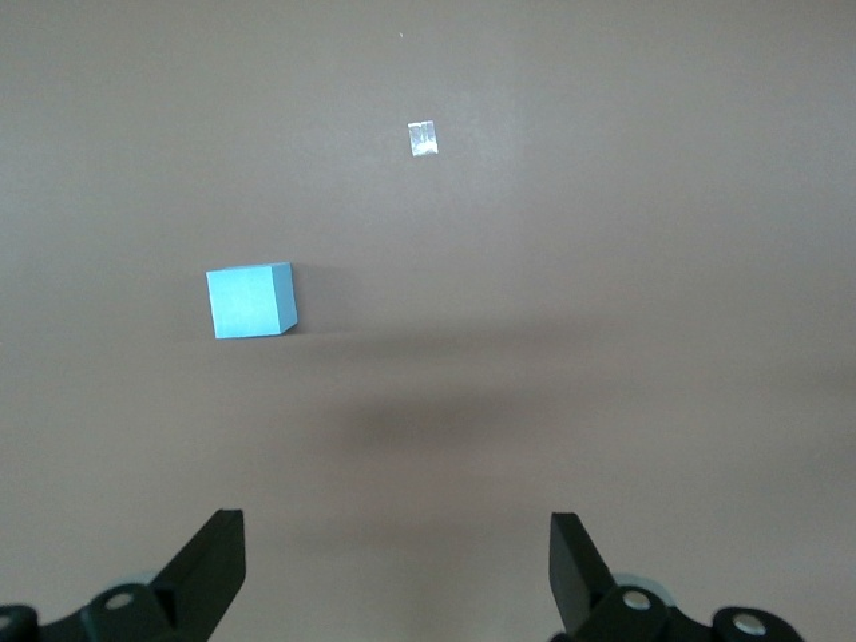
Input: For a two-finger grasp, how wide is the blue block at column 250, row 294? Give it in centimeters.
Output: 7.5
